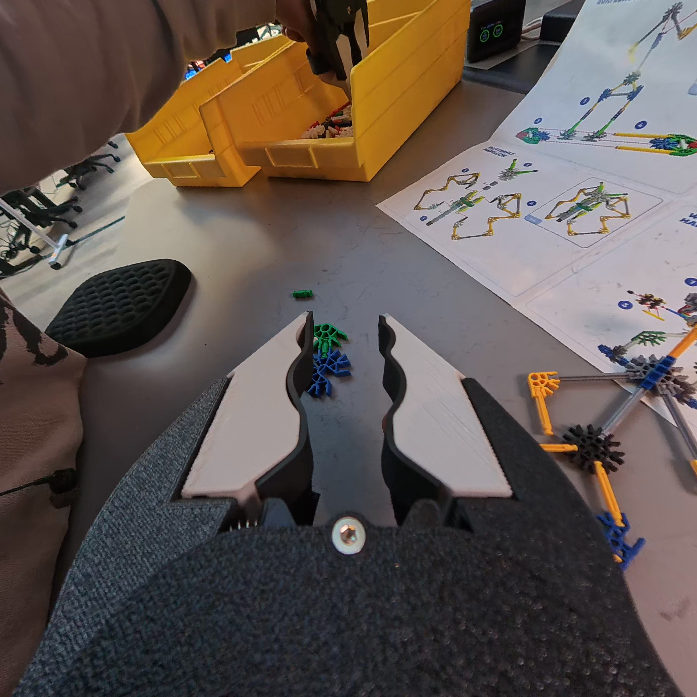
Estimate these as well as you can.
- the table at column 264, row 233 depth: 348 millimetres
- the point at column 293, row 11 camera distance: 334 millimetres
- the point at column 506, row 494 or the point at column 220, row 181 nearer camera: the point at column 506, row 494
- depth of the point at column 591, row 42: 263 millimetres
- depth reading for the point at column 605, row 97: 254 millimetres
- the point at column 276, row 421 camera depth: 79 millimetres
- 3D dist the point at column 276, row 421 to the table at column 264, row 233: 321 millimetres
- measured depth of the point at column 66, row 157: 270 millimetres
